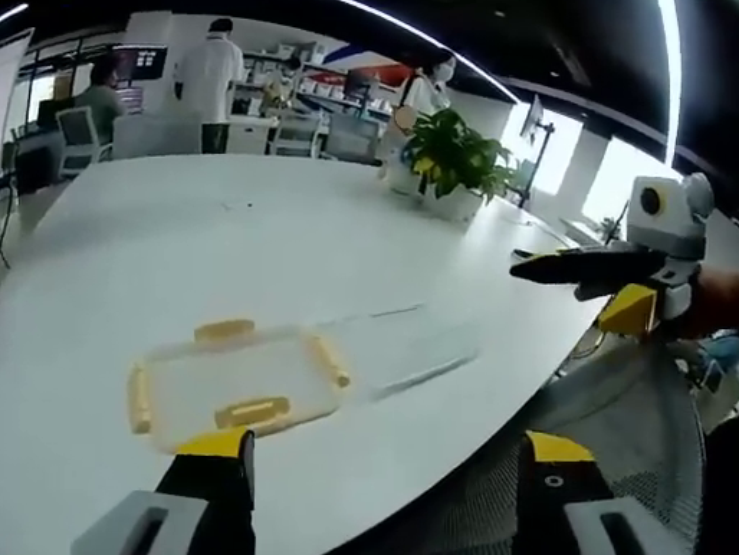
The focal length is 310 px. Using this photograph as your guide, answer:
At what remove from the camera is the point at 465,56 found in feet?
14.03

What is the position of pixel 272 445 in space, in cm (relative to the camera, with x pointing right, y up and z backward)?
(-7.9, -13.0, -20.6)

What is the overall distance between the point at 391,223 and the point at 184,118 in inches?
47.78

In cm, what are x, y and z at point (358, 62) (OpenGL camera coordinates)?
(-29.9, 432.2, -501.7)

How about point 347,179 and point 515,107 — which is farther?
point 515,107

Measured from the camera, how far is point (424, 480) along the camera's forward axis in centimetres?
20.7

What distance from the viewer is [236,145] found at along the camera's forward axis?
2.98 m

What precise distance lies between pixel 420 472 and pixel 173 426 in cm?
20.8

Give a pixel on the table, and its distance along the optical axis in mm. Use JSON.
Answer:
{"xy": [150, 240], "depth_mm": 404}

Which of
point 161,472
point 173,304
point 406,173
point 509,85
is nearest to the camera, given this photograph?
point 161,472

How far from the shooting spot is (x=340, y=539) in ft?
0.49

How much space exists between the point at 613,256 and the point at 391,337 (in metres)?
0.26

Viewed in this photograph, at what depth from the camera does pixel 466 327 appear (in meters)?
0.42

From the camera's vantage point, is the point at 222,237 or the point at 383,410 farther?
the point at 222,237

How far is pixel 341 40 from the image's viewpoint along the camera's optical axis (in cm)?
460.3

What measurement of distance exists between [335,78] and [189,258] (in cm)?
599.6

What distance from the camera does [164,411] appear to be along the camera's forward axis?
19.4 centimetres

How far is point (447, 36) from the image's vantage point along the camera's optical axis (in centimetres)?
389.4
